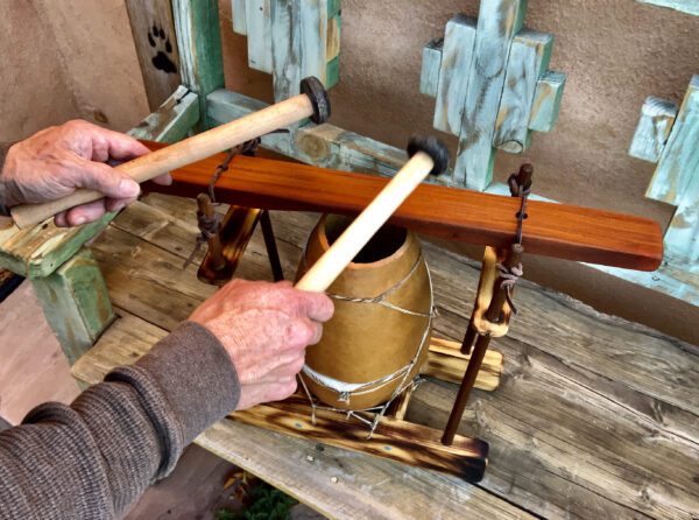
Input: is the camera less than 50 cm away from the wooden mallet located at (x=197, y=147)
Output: No.
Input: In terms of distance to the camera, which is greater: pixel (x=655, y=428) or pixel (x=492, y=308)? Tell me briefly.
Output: Pixel (x=655, y=428) sits farther back.
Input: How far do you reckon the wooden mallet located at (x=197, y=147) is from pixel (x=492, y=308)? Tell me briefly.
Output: roughly 27.0 cm
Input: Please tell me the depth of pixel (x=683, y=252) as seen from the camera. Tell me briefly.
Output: Maybe 94.0 cm.
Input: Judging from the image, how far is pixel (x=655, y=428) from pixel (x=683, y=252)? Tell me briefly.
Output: roughly 18.0 cm
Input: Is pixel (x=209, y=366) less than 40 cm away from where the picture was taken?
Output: No.
